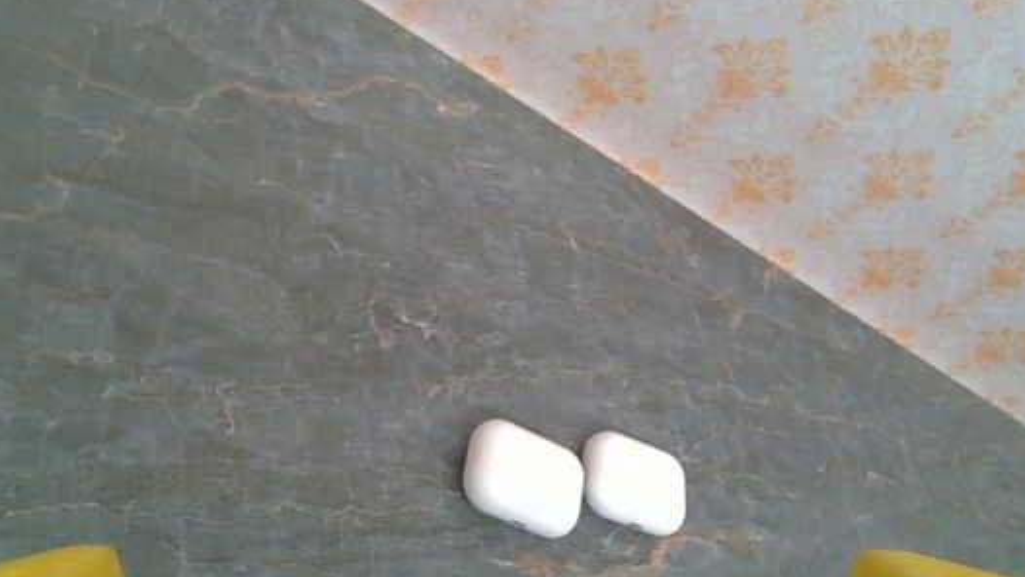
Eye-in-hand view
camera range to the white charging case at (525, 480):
0.35 metres.
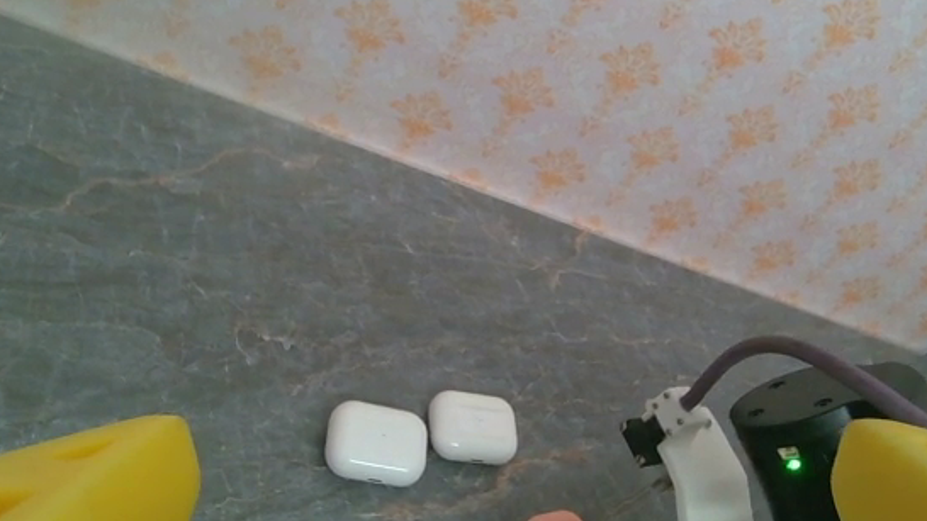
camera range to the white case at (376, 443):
0.38 metres.
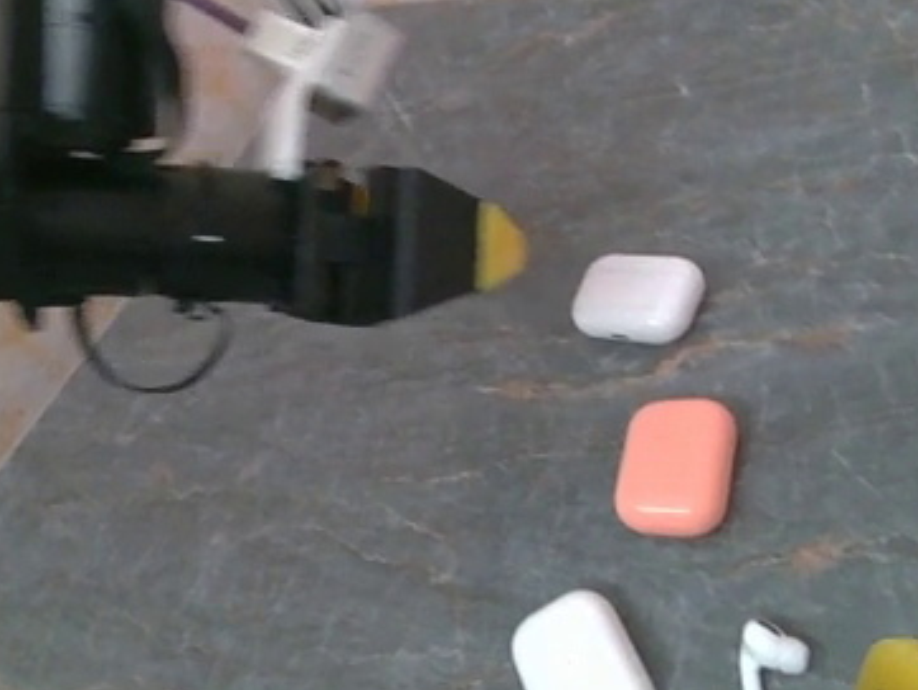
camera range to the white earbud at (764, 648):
0.34 metres.
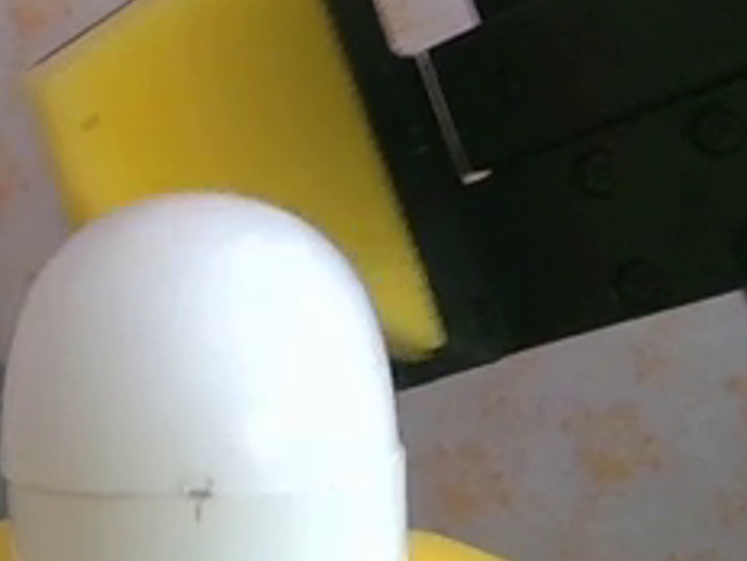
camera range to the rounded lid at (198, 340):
0.06 metres.
